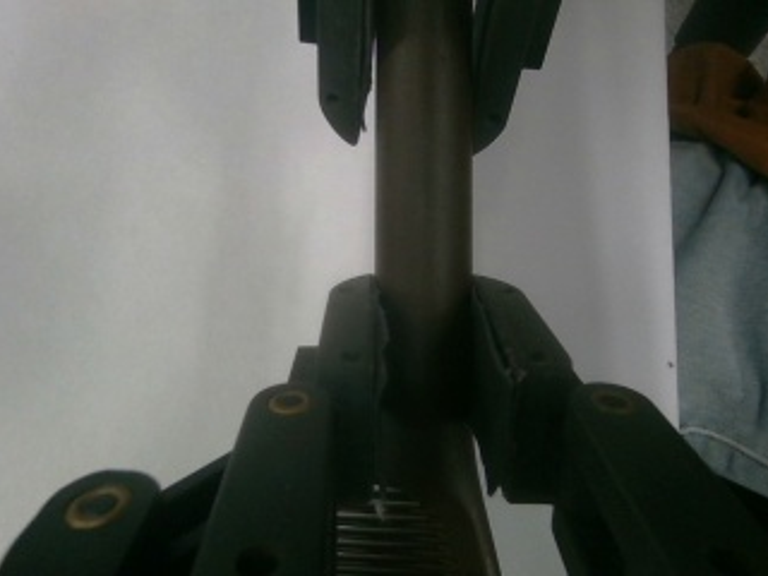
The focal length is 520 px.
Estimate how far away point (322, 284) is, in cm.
17.5
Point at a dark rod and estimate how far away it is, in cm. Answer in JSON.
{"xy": [423, 30], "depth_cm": 8.4}
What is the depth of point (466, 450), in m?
0.086
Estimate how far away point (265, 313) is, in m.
0.171
